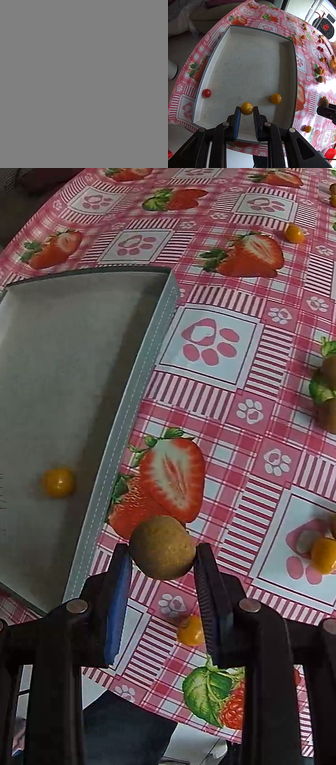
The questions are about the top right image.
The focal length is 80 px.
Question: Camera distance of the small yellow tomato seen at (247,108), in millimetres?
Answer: 111 millimeters.

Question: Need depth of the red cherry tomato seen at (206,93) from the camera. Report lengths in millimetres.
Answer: 154 millimeters.

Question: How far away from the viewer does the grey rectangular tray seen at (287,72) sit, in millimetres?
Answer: 207 millimeters.

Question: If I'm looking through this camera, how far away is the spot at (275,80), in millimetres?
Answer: 195 millimeters.

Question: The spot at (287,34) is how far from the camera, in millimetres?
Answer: 269 millimeters.

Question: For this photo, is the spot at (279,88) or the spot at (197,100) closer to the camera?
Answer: The spot at (197,100).

